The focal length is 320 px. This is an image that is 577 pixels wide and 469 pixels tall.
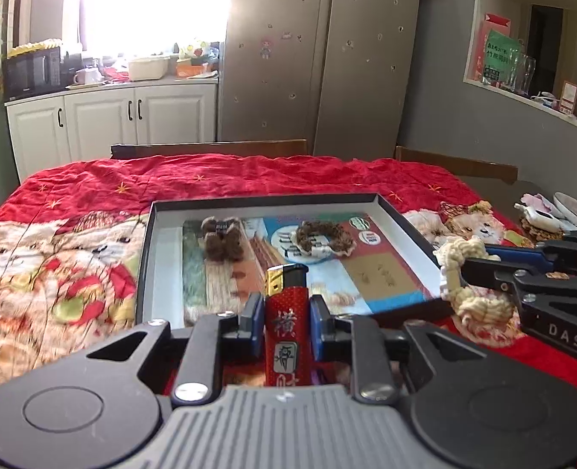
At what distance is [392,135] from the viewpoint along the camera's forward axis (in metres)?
1.552

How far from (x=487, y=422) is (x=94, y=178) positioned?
0.599m

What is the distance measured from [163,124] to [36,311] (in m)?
1.578

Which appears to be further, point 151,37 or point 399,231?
point 151,37

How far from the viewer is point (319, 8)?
112.9cm

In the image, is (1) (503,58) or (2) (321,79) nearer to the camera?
(1) (503,58)

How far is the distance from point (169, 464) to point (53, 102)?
2.004m

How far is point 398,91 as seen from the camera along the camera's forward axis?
1.428 metres

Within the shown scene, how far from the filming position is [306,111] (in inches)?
54.72

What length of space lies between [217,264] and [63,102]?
68.70 inches

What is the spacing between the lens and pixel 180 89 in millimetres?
1518

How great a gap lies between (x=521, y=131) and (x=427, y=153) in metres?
0.483

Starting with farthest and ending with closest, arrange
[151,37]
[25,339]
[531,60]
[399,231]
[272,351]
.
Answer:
[151,37], [531,60], [399,231], [25,339], [272,351]

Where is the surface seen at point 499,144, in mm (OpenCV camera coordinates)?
(832, -346, 1013)

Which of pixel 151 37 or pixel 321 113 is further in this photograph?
pixel 151 37

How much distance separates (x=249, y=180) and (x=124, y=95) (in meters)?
1.398

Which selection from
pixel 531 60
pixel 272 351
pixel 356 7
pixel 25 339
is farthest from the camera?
pixel 356 7

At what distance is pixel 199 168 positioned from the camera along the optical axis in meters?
0.545

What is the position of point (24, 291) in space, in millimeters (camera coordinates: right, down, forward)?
(-296, 67, 261)

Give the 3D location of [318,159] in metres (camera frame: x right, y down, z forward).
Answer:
(0.061, -0.154, 0.639)

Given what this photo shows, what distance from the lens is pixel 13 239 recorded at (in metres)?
0.326

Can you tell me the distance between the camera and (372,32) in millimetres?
1232

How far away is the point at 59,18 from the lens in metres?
1.308
